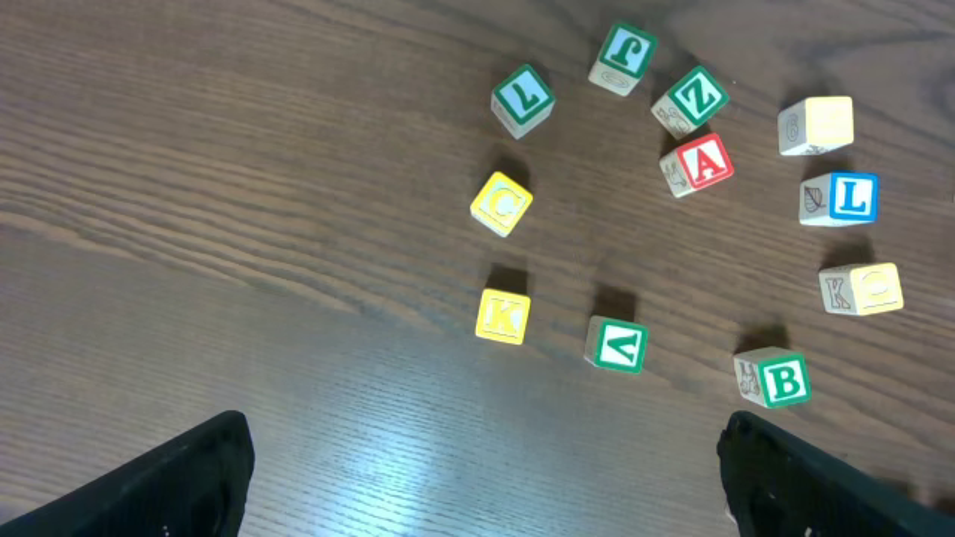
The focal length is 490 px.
Q1. An instruction says 'move ___ from the red-framed cube near (697, 164) to reach the yellow-faced cube near (505, 306)' in the camera's view. Which word would make it wrong, left or right?
A1. right

Q2. If someone pokes the left side of the red-framed cube near (697, 164) from the camera's perspective, does it slide closer or farther with respect to the yellow-faced cube near (505, 306)?
A2. farther

